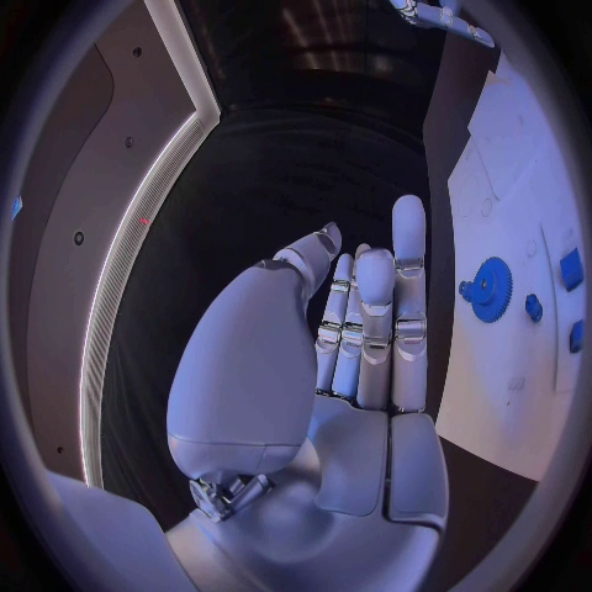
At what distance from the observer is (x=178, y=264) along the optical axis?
29.47 inches

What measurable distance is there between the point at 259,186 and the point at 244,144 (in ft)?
1.276

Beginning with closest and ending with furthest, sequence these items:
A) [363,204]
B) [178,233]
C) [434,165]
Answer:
[434,165], [363,204], [178,233]

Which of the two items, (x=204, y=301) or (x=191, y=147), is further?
(x=191, y=147)

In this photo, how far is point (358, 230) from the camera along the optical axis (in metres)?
0.557

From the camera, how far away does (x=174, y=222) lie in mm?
853

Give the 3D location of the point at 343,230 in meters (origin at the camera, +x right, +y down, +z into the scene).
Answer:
(0.157, -0.189, 0.565)

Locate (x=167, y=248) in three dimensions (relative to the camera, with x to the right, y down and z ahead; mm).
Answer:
(-791, -234, 812)

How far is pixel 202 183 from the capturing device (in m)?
0.864

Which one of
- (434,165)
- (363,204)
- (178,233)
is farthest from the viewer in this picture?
(178,233)

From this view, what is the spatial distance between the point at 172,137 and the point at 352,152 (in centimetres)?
135.9

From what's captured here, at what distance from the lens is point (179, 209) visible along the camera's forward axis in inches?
34.40

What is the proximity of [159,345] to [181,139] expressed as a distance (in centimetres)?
128.5

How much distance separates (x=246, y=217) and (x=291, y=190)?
21.9 centimetres

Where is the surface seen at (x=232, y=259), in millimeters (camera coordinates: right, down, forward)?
(-273, -124, 656)

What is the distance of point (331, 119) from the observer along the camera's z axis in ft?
2.408

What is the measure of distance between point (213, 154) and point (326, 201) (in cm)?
91.3

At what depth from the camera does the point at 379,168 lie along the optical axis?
59.1cm

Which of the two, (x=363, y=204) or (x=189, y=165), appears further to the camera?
(x=189, y=165)

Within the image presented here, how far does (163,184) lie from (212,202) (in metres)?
0.712

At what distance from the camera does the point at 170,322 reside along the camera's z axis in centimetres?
68.0

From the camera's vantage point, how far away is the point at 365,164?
23.99 inches

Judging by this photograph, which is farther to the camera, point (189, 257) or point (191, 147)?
point (191, 147)
